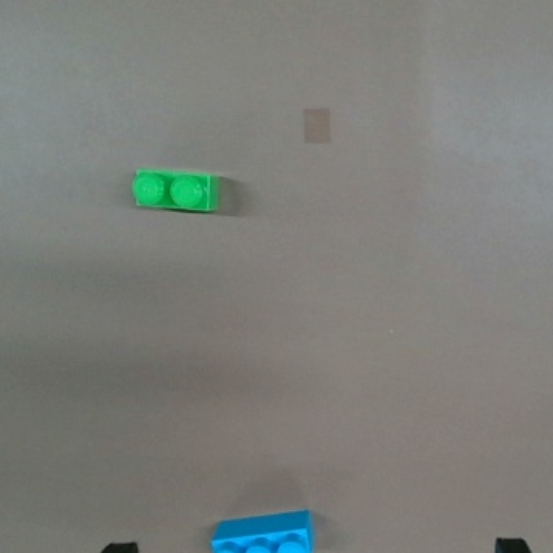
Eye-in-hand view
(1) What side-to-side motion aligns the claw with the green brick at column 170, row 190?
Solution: Roughly 0.15 m to the left.
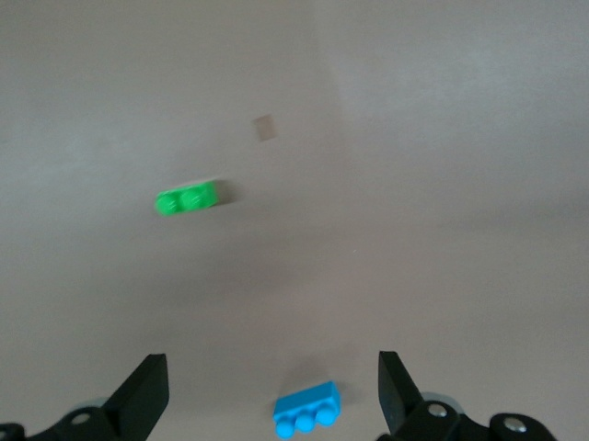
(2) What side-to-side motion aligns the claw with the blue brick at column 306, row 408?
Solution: Roughly 0.02 m to the right.
